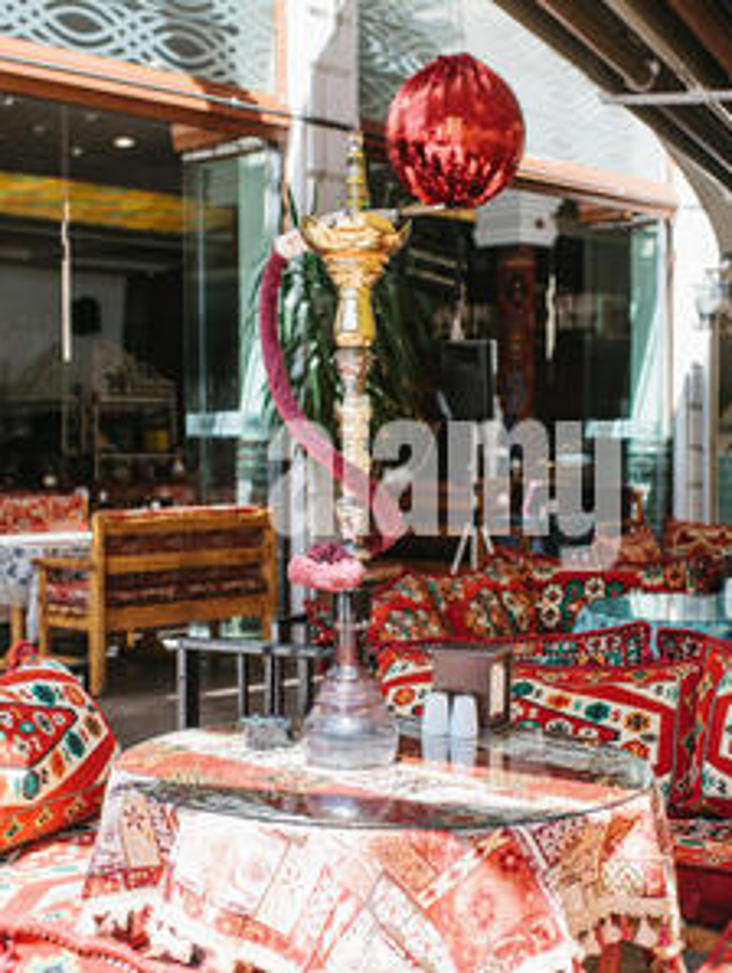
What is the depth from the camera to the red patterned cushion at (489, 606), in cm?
523.4
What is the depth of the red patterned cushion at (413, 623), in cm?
449.2
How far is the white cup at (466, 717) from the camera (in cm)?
287.9
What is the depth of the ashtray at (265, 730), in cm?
293.8
